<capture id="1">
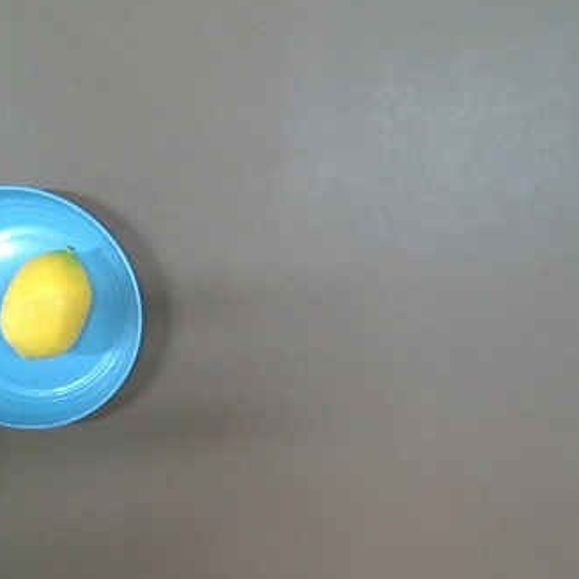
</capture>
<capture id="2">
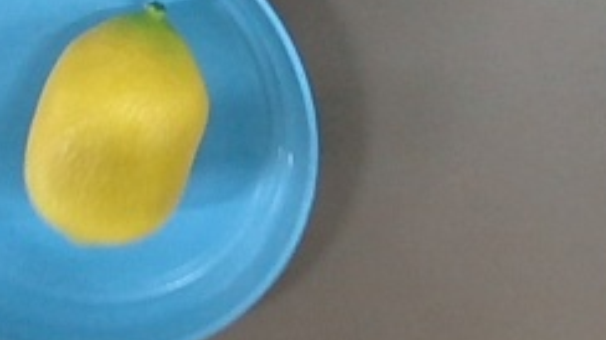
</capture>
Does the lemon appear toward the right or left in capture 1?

Left.

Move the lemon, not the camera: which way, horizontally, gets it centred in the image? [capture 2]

Right.

